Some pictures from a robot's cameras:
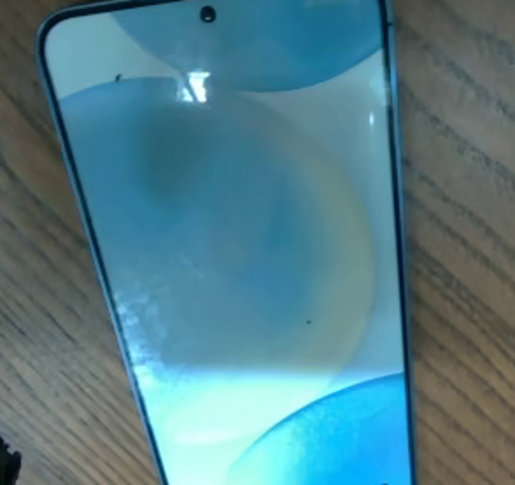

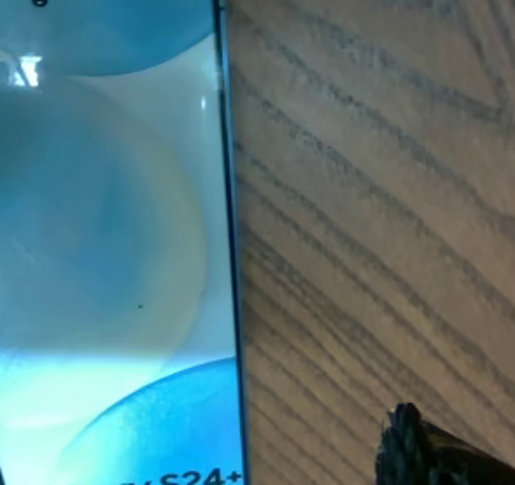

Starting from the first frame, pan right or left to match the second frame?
Right
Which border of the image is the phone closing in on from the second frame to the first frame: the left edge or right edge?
Right edge
